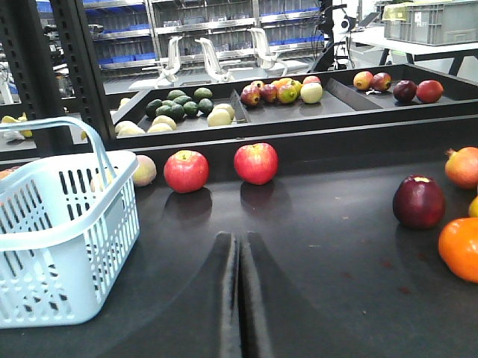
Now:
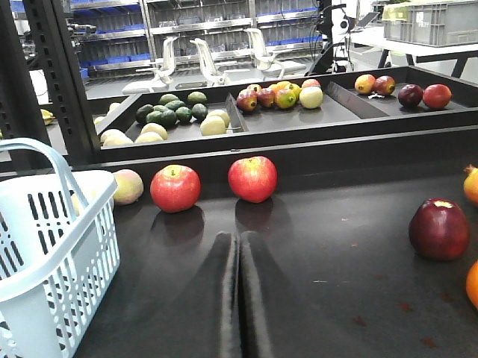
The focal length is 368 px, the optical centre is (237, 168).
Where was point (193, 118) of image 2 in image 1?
[200, 112]
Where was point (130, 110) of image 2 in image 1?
[141, 104]
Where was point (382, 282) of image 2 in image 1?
[367, 246]
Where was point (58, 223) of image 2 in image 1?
[85, 197]
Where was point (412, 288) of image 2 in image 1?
[393, 250]
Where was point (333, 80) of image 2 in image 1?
[333, 77]
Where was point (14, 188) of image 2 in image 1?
[48, 165]
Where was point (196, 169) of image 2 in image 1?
[204, 154]
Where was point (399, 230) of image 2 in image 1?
[386, 205]
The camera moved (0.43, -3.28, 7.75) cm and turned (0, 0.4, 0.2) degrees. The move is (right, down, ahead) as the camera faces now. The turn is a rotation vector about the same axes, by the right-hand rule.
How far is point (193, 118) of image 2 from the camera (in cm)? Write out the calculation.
In image 1: (200, 112)
Lens distortion: small
Without the rotation = (200, 112) rotated by (0, -0.4, -0.2) degrees = (197, 112)
Shift in y = 112 - 118 = -6 px, too small to triangulate
Depth by eye ~ 139.7 cm
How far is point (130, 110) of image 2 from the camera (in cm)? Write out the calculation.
In image 1: (141, 104)
Lens distortion: small
Without the rotation = (141, 104) rotated by (0, -0.4, -0.2) degrees = (138, 104)
Shift in x = 138 - 130 = 8 px, too small to triangulate
Depth by eye ~ 139.2 cm
